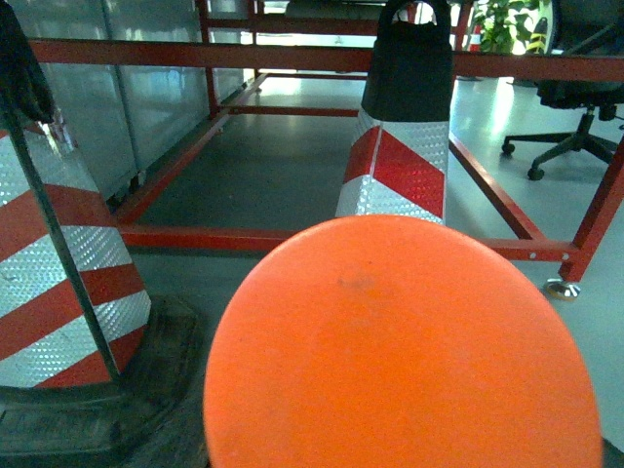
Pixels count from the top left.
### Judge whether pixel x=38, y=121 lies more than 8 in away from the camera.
Yes.

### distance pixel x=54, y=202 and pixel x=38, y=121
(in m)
0.103 m.

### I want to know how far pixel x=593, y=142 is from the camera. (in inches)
67.4 in.

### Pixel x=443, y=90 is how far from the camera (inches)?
19.8 in.

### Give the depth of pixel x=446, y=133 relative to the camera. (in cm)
53.1 cm.

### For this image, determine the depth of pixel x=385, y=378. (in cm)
6.5 cm.

